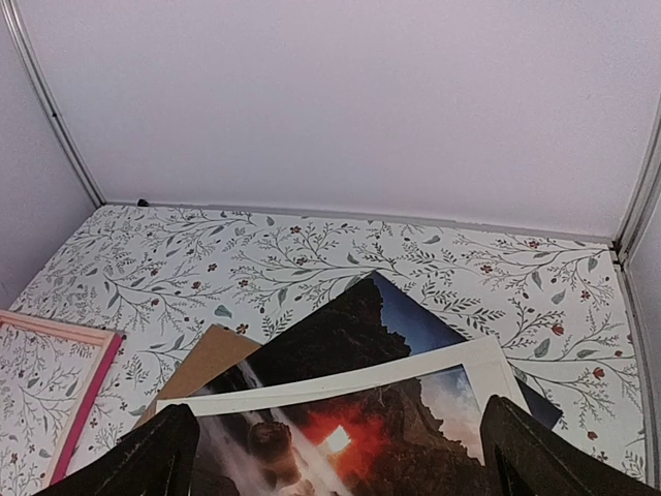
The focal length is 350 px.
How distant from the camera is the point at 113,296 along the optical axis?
1.722 ft

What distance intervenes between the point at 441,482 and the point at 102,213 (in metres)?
0.897

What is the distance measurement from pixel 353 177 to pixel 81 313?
0.529 m

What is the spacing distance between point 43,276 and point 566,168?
3.342 feet

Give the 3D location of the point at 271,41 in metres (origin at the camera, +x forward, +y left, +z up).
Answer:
(0.422, 0.084, 0.279)

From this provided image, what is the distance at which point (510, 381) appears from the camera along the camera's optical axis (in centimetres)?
31.7

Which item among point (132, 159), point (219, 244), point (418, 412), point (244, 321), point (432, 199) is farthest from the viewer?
point (132, 159)

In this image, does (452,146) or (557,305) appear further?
(452,146)

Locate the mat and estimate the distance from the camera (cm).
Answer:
(413, 364), 35.8 cm

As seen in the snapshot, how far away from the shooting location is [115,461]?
0.059 m

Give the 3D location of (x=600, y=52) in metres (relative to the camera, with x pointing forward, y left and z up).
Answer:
(0.287, -0.317, 0.228)

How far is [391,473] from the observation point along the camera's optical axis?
0.274m

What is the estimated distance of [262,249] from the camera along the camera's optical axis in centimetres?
54.4

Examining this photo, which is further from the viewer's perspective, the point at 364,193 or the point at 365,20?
the point at 364,193

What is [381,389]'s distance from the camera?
0.343 m

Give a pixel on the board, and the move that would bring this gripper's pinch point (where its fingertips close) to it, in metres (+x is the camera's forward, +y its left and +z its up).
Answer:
(201, 362), offset (0.306, 0.163, -0.092)

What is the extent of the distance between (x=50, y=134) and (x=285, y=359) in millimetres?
821

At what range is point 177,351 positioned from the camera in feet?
1.378

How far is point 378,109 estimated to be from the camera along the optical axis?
0.449m
